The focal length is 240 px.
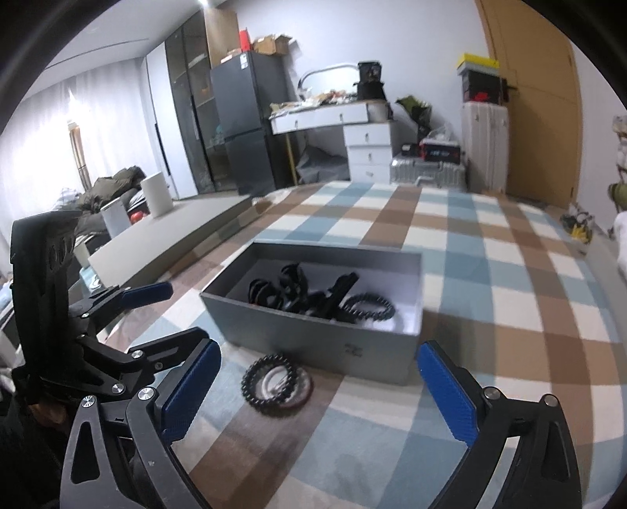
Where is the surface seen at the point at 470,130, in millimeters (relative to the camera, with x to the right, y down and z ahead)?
(949, -899, 1117)

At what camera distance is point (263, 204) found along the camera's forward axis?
0.55 m

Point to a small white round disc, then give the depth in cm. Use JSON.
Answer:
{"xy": [276, 385], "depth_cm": 18.2}

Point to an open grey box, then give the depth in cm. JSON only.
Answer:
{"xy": [313, 338], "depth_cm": 16.8}

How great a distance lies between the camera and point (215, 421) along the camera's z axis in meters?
0.16

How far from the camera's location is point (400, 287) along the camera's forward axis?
228mm

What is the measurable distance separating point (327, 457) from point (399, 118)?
2.14m

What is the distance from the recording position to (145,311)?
0.939ft

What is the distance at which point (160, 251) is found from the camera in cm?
34.8

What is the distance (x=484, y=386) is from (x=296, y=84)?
8.339 ft

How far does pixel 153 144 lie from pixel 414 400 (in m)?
3.70

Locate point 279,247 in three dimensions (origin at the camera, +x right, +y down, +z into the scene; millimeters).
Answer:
(-45, -27, 259)

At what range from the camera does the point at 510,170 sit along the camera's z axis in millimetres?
1415

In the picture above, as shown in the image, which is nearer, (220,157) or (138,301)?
(138,301)

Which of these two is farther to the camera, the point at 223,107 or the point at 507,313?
the point at 223,107

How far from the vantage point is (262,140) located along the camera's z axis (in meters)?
1.81

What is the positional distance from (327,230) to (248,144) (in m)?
1.94

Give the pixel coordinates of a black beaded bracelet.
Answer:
[370, 305]

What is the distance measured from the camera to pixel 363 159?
162.1 centimetres

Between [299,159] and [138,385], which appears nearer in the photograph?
[138,385]
